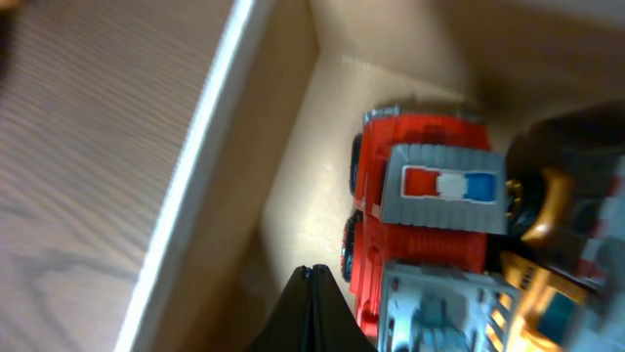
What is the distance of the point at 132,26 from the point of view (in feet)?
0.64

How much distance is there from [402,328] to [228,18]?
184mm

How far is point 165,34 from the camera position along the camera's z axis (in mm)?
192

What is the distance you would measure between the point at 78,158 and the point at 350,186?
173mm

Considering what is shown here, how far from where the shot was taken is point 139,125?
195mm

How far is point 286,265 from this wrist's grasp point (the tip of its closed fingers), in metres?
0.09

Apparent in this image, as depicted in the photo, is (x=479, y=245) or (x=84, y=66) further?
(x=84, y=66)

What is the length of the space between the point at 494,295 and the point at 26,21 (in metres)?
0.29

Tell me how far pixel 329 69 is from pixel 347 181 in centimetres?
6.4

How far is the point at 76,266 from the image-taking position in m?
0.20

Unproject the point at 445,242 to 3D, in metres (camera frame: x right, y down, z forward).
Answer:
(0.046, 0.023, 0.108)

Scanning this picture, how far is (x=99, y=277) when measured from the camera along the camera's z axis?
0.20 metres

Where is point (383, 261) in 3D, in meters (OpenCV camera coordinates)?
(0.026, 0.030, 0.110)

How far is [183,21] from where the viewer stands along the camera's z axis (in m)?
0.19

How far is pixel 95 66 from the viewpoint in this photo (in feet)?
0.65

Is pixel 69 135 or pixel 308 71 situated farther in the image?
pixel 69 135

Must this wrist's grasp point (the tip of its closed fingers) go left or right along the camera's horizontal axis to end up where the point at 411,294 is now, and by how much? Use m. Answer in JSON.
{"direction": "right", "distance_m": 0.034}

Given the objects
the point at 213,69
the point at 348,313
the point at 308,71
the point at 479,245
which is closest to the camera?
the point at 348,313

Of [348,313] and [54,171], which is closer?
[348,313]

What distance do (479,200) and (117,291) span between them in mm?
212

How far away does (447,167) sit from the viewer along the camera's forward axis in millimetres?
102

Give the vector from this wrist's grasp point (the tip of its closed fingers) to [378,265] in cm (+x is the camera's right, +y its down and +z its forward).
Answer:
(2.5, -0.2, 2.1)

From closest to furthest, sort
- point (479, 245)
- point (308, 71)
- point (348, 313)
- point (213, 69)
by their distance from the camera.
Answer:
point (348, 313)
point (479, 245)
point (308, 71)
point (213, 69)

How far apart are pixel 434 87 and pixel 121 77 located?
0.611ft

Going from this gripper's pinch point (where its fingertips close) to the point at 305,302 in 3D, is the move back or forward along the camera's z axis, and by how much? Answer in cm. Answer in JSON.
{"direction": "back", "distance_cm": 2.1}

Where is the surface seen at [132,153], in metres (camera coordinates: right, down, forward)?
(-0.110, -0.013, 0.196)

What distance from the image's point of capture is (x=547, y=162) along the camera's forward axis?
138mm
